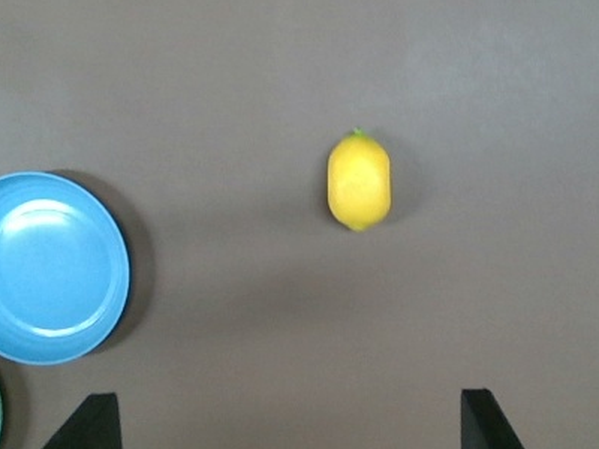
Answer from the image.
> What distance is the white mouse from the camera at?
Not in frame
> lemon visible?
Yes
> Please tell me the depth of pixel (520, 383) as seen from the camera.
22.8 inches
